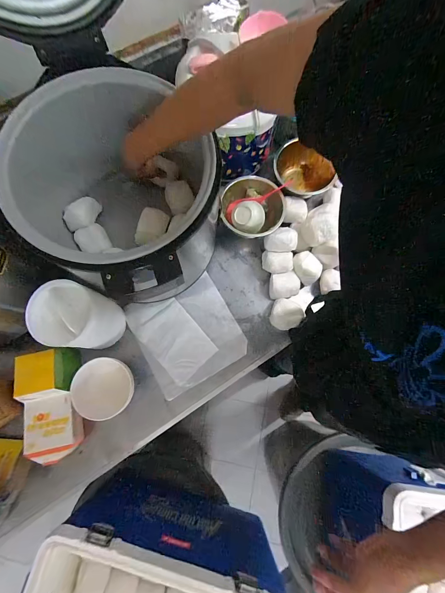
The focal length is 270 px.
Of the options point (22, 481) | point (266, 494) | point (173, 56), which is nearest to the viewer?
point (22, 481)

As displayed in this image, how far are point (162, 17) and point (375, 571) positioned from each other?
1.316m

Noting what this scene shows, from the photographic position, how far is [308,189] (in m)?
0.801

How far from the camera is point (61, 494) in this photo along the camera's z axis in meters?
0.604

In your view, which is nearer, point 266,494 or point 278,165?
point 278,165

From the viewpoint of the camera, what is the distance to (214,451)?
1339 millimetres

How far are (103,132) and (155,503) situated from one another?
0.875m

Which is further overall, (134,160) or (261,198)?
(261,198)

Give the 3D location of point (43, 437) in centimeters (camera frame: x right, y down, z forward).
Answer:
(-39.6, 31.2, 57.0)

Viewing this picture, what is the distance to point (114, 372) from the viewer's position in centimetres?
61.6

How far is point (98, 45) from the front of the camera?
0.449 metres

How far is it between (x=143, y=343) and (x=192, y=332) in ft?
0.427

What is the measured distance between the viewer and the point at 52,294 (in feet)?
1.699

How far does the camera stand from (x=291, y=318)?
67.9 centimetres

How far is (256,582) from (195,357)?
450 mm

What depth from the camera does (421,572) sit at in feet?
1.101

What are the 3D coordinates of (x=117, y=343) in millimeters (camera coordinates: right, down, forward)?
(-266, 119, 665)

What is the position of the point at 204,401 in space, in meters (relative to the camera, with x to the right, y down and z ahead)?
(-0.046, 0.263, 0.664)

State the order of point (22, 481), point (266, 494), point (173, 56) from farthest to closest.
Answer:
1. point (266, 494)
2. point (173, 56)
3. point (22, 481)

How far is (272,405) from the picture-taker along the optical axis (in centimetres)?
142.4

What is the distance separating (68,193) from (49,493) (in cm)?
68.4

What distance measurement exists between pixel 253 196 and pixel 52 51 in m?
0.496

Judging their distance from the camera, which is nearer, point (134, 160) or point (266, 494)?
point (134, 160)
